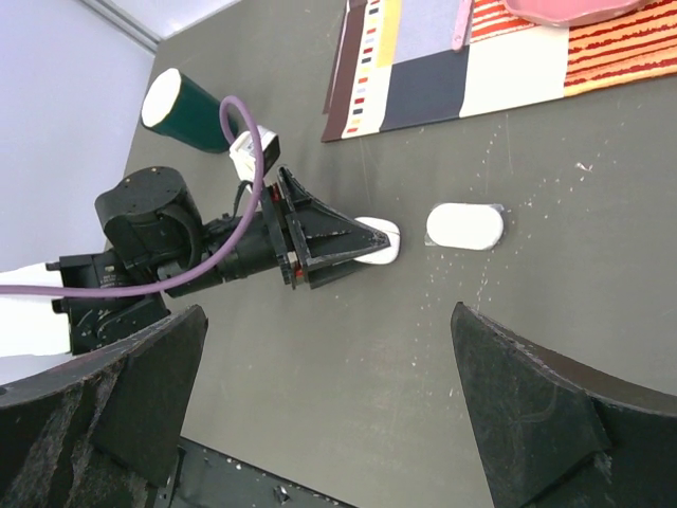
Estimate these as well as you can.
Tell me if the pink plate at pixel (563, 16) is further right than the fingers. Yes
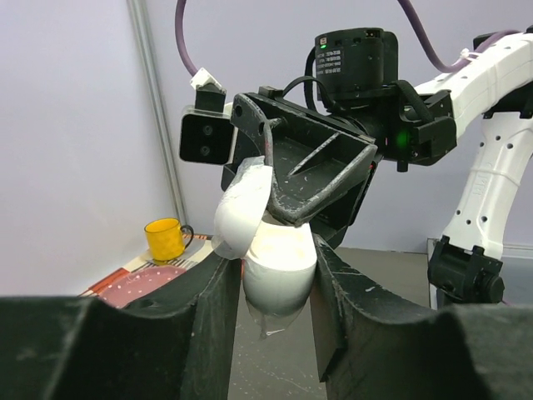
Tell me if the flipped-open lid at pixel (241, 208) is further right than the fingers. No
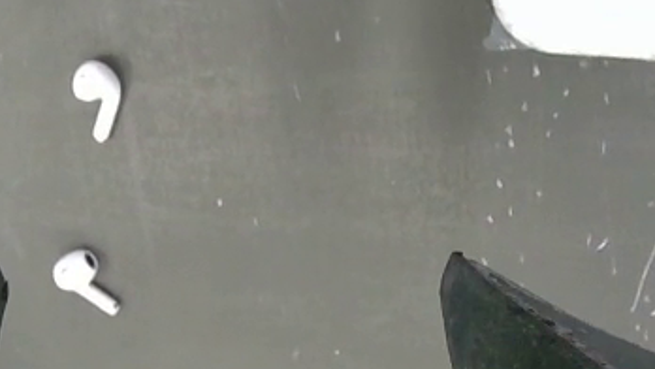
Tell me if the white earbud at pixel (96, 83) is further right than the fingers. No
